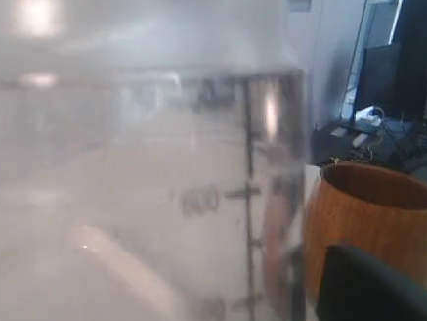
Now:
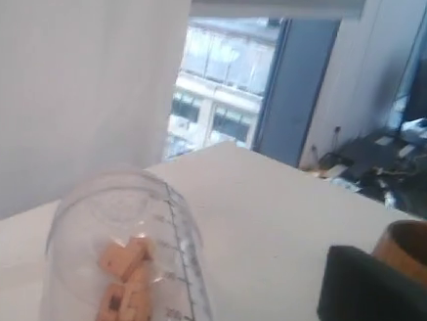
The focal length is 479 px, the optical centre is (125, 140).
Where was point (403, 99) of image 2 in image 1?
[353, 89]
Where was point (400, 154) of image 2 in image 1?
[354, 143]
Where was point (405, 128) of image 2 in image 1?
[357, 118]
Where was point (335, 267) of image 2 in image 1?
on the gripper
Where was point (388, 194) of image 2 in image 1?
hidden
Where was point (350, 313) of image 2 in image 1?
on the gripper
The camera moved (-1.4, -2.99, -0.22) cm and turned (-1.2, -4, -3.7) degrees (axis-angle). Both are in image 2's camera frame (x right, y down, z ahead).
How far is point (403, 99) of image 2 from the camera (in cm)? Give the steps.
In image 1: (353, 89)
Lens distortion: too large to triangulate
Depth ≈ 257.5 cm
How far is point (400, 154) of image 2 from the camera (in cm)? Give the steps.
In image 1: (354, 143)
Lens distortion: small
Without the rotation = (354, 143) rotated by (1.2, 4, 3.7) degrees = (396, 149)
Shift in y = 149 − 154 = -5 px, too small to triangulate
Depth ≈ 243.2 cm
